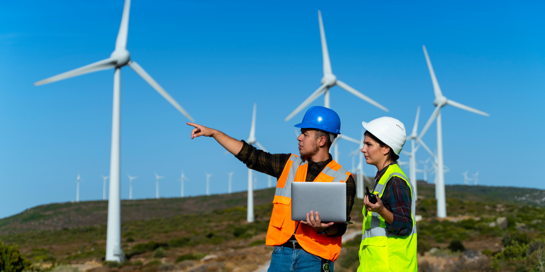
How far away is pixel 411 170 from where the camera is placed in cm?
5891

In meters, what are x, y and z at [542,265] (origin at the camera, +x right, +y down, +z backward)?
(6.83, 3.30, -9.94)

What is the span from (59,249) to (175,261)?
1812 cm

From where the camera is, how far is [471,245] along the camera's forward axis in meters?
23.2

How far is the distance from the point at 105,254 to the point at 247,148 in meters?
27.3

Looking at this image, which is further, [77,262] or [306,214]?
[77,262]

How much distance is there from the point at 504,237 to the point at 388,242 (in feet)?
62.3

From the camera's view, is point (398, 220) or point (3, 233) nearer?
point (398, 220)

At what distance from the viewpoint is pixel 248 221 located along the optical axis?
50719 millimetres

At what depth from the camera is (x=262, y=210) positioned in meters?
66.2

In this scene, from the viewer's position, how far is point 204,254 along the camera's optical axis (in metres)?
25.1

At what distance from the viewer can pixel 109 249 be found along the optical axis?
22484 mm

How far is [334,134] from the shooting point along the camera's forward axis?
4535 mm

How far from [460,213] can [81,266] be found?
45.5 meters

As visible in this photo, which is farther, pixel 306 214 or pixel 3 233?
pixel 3 233

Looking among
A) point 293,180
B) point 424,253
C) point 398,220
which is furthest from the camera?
point 424,253

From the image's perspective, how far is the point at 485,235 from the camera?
27.0 m

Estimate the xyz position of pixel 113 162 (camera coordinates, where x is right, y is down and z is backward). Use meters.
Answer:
(-9.07, 1.52, -22.42)

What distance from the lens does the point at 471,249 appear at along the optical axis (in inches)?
845

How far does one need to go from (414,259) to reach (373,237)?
1.43ft

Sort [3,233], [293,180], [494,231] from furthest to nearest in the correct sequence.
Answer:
[3,233] → [494,231] → [293,180]

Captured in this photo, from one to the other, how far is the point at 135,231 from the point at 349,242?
34769 millimetres

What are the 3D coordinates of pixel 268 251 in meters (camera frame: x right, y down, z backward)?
(-0.22, 6.64, -22.44)
